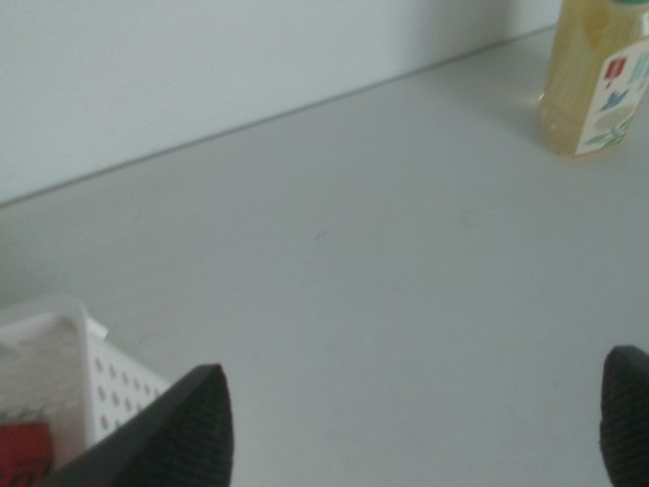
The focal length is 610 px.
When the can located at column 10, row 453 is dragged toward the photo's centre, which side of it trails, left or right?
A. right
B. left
B

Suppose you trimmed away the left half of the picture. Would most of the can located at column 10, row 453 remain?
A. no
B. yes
A

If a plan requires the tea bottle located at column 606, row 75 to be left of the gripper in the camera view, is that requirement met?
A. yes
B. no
B

